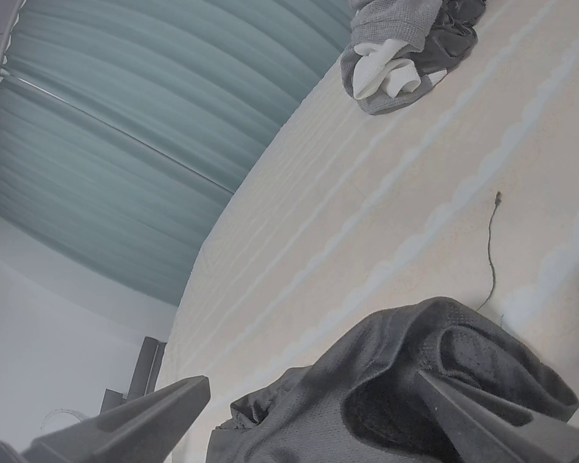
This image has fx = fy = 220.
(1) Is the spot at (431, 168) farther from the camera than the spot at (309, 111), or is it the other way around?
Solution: the spot at (309, 111)
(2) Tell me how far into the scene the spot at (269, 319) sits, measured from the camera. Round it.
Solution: around 10 inches
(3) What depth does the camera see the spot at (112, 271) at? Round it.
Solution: around 80 inches
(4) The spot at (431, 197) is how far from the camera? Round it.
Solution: around 6 inches
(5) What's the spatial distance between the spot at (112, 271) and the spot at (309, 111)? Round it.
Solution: around 97 inches
